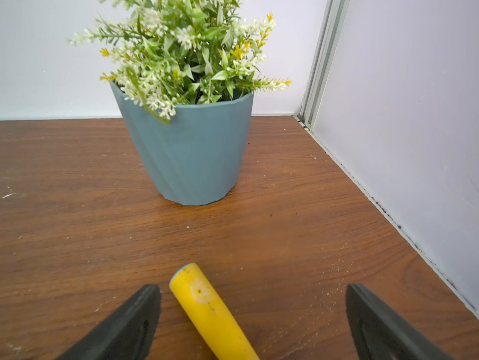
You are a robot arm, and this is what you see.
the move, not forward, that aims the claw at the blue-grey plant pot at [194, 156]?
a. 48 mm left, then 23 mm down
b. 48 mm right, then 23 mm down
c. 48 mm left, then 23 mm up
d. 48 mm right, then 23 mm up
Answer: c
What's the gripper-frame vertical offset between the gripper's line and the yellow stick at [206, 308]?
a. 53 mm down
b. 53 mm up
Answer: a
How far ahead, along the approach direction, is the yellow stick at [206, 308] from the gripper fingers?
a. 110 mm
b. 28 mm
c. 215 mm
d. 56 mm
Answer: b
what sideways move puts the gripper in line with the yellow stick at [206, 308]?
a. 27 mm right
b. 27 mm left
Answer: b
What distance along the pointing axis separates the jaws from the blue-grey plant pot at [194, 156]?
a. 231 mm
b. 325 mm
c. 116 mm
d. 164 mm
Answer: c
